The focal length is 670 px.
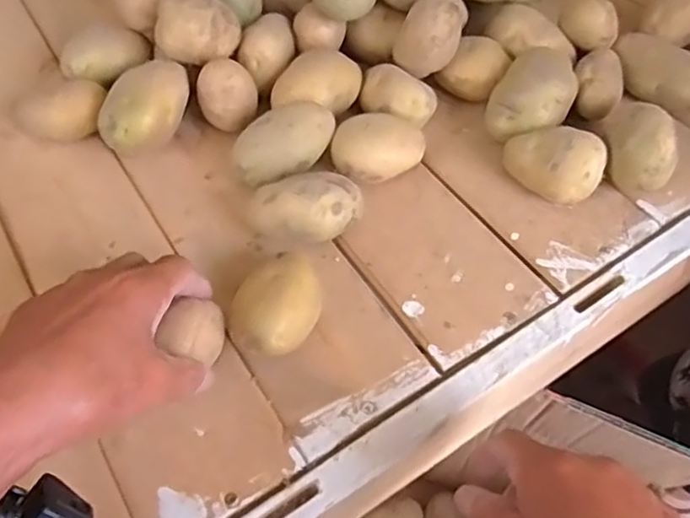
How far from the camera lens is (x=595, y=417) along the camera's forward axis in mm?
518

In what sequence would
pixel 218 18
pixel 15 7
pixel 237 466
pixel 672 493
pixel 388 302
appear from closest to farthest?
1. pixel 237 466
2. pixel 388 302
3. pixel 218 18
4. pixel 15 7
5. pixel 672 493

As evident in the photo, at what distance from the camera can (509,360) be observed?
42.9 centimetres

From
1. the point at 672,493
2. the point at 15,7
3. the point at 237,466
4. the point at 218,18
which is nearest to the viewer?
the point at 237,466

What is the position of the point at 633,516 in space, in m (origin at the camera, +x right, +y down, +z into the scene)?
(0.125, 0.112, 0.293)

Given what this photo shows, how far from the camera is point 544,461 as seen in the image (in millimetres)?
321

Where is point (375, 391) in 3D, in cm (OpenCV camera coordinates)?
(1.9, 8.3, 42.1)

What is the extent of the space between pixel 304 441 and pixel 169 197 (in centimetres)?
22.1

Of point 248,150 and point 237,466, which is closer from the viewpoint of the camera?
point 237,466

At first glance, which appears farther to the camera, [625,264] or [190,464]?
[625,264]

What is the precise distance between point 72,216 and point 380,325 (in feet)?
0.806

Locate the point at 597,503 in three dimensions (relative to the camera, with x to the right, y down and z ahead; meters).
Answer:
(0.109, 0.106, 0.292)

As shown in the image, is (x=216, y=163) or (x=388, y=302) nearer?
(x=388, y=302)

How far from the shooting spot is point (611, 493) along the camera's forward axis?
0.302 m

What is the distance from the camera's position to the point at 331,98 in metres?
0.527

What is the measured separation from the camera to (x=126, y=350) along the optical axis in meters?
0.325

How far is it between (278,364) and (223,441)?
0.059 m

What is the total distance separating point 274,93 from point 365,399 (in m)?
0.260

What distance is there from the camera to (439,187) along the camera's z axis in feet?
1.698

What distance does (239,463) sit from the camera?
15.66 inches

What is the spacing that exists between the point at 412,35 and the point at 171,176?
0.716 ft

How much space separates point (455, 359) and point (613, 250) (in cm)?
14.5

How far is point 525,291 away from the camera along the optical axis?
0.461 metres
